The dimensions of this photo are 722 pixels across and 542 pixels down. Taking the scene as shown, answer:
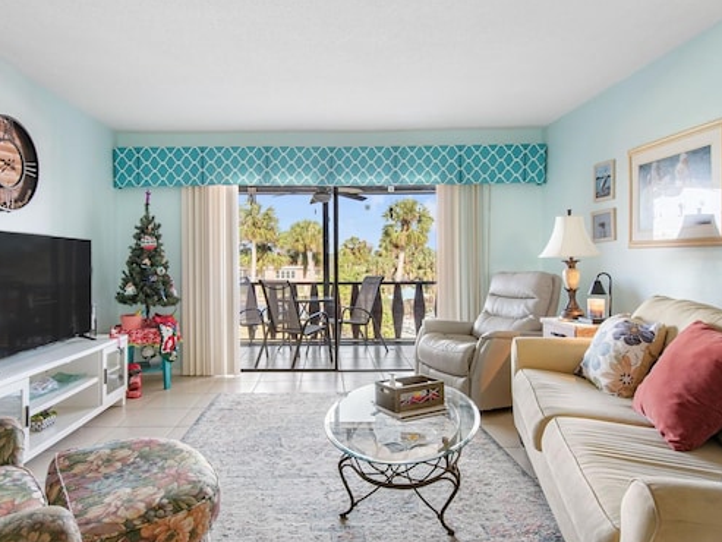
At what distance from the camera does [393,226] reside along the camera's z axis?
613cm

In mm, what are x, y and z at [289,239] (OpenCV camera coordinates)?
(-927, -398, 5976)

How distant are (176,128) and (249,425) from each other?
276cm

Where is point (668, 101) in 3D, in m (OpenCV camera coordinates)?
(1.87, -1.03, 3.06)

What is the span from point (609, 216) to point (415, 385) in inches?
95.8

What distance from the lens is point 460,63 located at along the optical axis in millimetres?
3006

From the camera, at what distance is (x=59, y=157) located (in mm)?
3365

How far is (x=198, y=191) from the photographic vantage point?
14.3 ft

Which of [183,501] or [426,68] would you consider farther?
[426,68]

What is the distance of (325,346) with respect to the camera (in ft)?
18.8

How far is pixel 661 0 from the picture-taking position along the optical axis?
241 centimetres

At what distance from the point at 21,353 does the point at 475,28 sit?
10.5ft

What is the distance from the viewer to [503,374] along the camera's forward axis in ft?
10.9

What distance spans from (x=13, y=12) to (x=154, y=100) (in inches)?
49.5

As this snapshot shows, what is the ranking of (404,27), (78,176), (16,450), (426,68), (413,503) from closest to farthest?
1. (16,450)
2. (413,503)
3. (404,27)
4. (426,68)
5. (78,176)

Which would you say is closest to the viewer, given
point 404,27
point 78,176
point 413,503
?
point 413,503

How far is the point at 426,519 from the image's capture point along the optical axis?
77.8 inches

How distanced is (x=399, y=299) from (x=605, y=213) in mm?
2822

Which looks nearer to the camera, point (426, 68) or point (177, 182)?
point (426, 68)

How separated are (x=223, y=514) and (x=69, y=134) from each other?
3.09 meters

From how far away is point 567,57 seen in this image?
3.02 m

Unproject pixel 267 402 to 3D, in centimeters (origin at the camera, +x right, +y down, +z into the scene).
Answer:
(-74, 103, 361)

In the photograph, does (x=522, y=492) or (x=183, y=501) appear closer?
(x=183, y=501)
